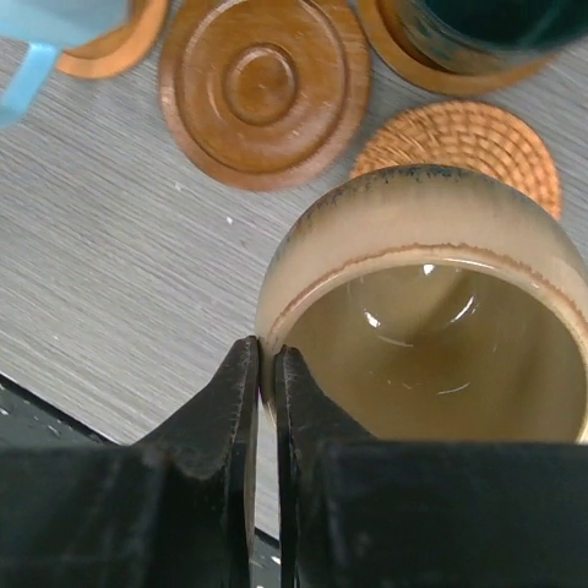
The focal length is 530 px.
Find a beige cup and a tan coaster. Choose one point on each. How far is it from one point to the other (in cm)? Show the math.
Beige cup: at (428, 297), depth ≈ 18.0 cm
Tan coaster: at (467, 135), depth ≈ 26.1 cm
Difference in the image plane ≈ 9.1 cm
Depth difference = 26.1 − 18.0 = 8.1 cm
Distance = √(difference in the image plane² + depth difference²) = √(9.1² + 8.1²) = 12.2 cm
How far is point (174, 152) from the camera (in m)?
0.295
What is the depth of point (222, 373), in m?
0.116
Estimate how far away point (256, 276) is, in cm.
30.6
